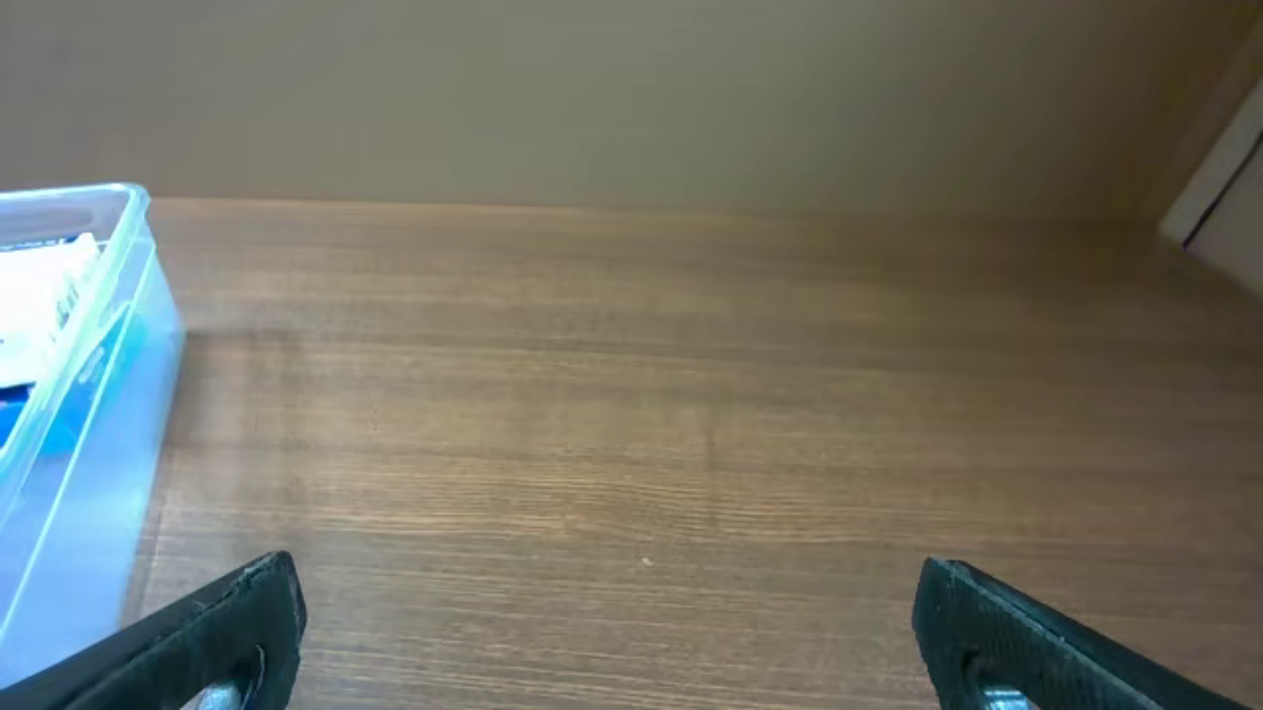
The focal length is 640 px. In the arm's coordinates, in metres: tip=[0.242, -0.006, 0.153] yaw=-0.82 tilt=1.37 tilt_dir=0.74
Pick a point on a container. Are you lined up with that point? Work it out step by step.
Container: pixel (85, 436)
Spot straight below the gripper: below the image
Offset right in the image ≈ -0.214 m
Offset up in the image ≈ 0.128 m
Image right, in the arm's axes = (cos(yaw), sin(yaw)) = (cos(-0.82), sin(-0.82)) = (0.682, -0.731)
Image up, in the arm's axes = (-sin(yaw), cos(yaw)) = (0.731, 0.682)
Move = offset right · image right + offset up · image up = -0.214 · (0.682, -0.731) + 0.128 · (0.731, 0.682) = (-0.052, 0.244) m
Goal = tip + move = (0.242, -0.006) + (-0.052, 0.244) = (0.190, 0.238) m
Distance to move = √((-0.052)² + 0.244²) = 0.249 m
Lined up (within 0.02 m)? 0.249 ≥ 0.02, so no
